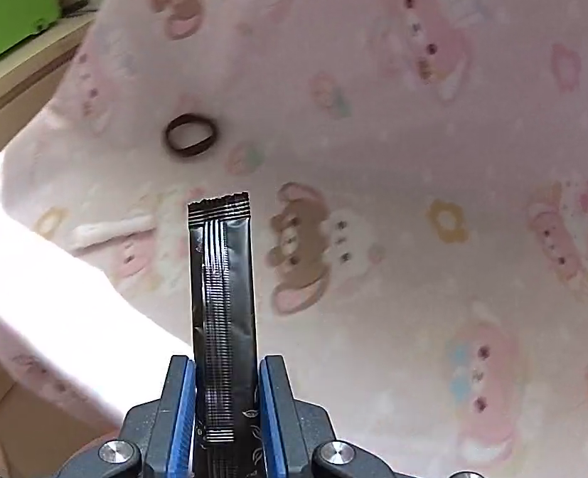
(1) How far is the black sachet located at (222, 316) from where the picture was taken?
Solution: The black sachet located at (222, 316) lies at roughly 12.8 cm from the camera.
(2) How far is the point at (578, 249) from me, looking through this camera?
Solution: The distance between the lens and the point at (578, 249) is 24.1 cm.
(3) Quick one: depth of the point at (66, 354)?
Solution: The depth of the point at (66, 354) is 20.3 cm.
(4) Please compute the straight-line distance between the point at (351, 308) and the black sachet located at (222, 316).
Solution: The distance of the point at (351, 308) from the black sachet located at (222, 316) is about 10.8 cm.
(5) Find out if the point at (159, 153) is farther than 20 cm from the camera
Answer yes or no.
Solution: yes
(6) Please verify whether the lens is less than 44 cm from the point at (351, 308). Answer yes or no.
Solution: yes
